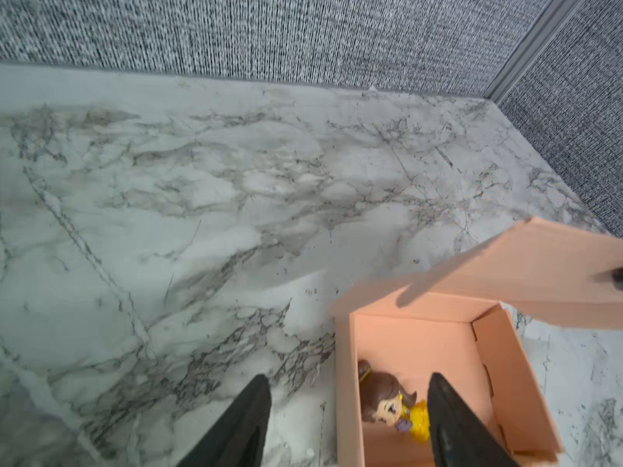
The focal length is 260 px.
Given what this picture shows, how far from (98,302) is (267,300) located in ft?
0.349

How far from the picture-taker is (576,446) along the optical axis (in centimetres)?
20.4

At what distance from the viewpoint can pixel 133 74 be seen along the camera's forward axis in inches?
12.23

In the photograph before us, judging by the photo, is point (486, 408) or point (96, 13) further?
point (96, 13)

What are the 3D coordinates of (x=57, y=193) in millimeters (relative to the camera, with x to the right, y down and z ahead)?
(-185, -28, 221)

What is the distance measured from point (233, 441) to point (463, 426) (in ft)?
0.195

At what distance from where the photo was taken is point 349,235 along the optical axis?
0.870 feet

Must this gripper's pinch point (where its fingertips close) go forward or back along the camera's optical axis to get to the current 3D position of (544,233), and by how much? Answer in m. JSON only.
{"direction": "back", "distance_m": 0.020}

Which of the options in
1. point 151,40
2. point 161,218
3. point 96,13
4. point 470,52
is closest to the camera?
point 161,218

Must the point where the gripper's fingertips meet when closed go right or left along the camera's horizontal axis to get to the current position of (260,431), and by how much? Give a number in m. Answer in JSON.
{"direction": "left", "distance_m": 0.029}

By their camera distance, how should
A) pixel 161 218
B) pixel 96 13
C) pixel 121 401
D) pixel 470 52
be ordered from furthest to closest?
pixel 470 52
pixel 96 13
pixel 161 218
pixel 121 401

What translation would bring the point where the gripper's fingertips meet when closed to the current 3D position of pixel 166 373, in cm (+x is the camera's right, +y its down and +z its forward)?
(-10.1, 3.0, 8.1)

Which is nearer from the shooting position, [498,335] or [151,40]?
[498,335]

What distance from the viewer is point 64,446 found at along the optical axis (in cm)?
15.0

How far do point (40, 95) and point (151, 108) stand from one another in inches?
3.13

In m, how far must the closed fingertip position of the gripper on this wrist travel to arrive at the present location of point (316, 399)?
0.107

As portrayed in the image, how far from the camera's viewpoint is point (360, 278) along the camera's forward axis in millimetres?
242

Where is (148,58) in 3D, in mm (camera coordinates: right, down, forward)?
(-187, -191, 336)

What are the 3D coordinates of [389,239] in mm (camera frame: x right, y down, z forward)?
(87, 6, 275)

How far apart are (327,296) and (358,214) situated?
9.9 centimetres

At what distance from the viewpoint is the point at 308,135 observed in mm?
331

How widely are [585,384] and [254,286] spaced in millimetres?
353

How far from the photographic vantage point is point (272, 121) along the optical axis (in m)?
0.328

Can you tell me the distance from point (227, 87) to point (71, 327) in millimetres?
275

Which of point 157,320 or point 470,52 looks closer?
point 157,320

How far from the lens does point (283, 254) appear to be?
237mm

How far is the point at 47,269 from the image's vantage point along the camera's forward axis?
0.193 m
